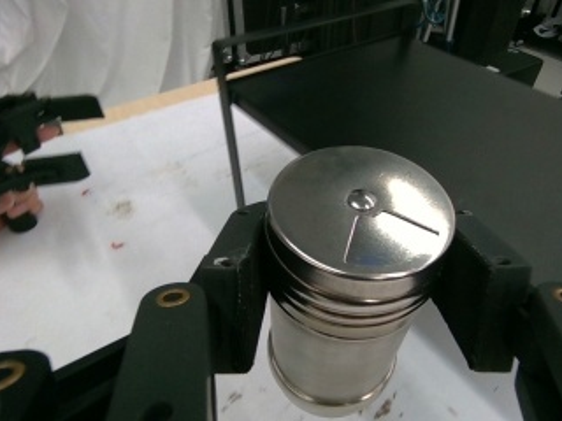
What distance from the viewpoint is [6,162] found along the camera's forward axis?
0.998 feet

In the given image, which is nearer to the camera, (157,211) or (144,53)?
(157,211)

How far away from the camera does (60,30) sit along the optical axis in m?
1.480

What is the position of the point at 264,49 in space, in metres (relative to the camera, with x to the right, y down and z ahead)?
(-0.085, -0.844, 2.010)

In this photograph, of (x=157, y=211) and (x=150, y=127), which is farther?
(x=150, y=127)

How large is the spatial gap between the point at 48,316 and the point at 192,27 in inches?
62.78

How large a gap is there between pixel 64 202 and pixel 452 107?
39.3cm

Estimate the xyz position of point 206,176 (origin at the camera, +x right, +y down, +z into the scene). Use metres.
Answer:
(-0.085, -0.040, 0.450)

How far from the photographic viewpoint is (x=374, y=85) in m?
0.293

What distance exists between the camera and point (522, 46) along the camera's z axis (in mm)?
2511

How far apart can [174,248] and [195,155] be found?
152 mm

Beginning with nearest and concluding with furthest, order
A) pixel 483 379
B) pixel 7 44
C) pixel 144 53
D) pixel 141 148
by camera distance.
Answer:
1. pixel 483 379
2. pixel 141 148
3. pixel 7 44
4. pixel 144 53

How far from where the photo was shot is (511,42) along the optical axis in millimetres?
2518

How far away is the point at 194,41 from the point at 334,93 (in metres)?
1.603

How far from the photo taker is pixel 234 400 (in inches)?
10.51

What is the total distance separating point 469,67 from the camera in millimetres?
319

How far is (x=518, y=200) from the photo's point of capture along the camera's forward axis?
19.3 cm
